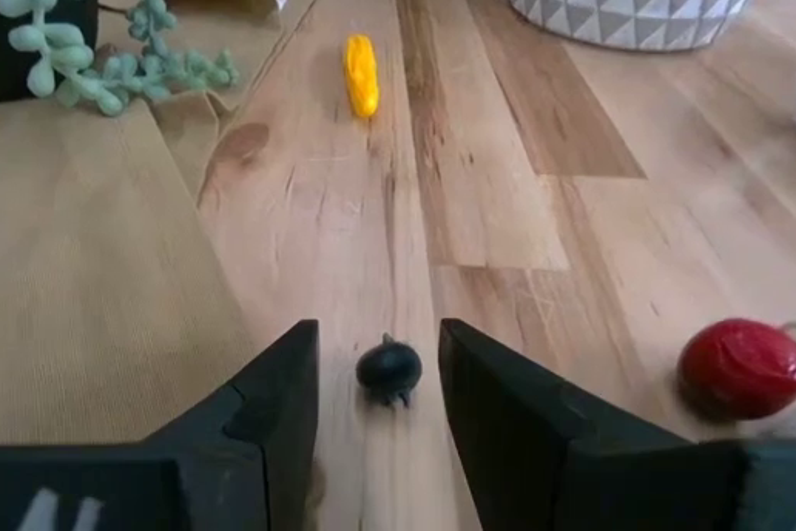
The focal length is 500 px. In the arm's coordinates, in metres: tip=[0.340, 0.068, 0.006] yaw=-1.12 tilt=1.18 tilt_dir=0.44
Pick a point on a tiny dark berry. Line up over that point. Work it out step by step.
Tiny dark berry: at (389, 368)
Spot straight below the gripper: (382, 359)
Error right in the picture ≈ 0.001 m
Error up in the picture ≈ -0.003 m
Picture right, in the arm's axes = (cos(yaw), sin(yaw)) = (cos(-1.12), sin(-1.12)) = (0.436, -0.900)
Picture up, in the arm's axes = (-sin(yaw), cos(yaw)) = (0.900, 0.436)
Move = error right × picture right + error up × picture up = 0.001 × (0.436, -0.900) + (-0.003) × (0.900, 0.436) = (-0.002, -0.002) m
Target = tip + move = (0.340, 0.068) + (-0.002, -0.002) = (0.338, 0.066) m
Distance to move = √((-0.002)² + (-0.002)²) = 0.003 m
Lined up before moving (within 0.02 m)? 0.003 < 0.02, so yes
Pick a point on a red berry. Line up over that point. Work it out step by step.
Red berry: at (744, 368)
Spot straight below the gripper: (382, 359)
Error right in the picture ≈ 0.077 m
Error up in the picture ≈ -0.005 m
Picture right, in the arm's axes = (cos(yaw), sin(yaw)) = (cos(-1.12), sin(-1.12)) = (0.436, -0.900)
Picture up, in the arm's axes = (-sin(yaw), cos(yaw)) = (0.900, 0.436)
Move = error right × picture right + error up × picture up = 0.077 × (0.436, -0.900) + (-0.005) × (0.900, 0.436) = (0.029, -0.071) m
Target = tip + move = (0.340, 0.068) + (0.029, -0.071) = (0.369, -0.003) m
Distance to move = √(0.029² + (-0.071)²) = 0.077 m
Lined up before moving (within 0.02 m)? 0.077 ≥ 0.02, so no
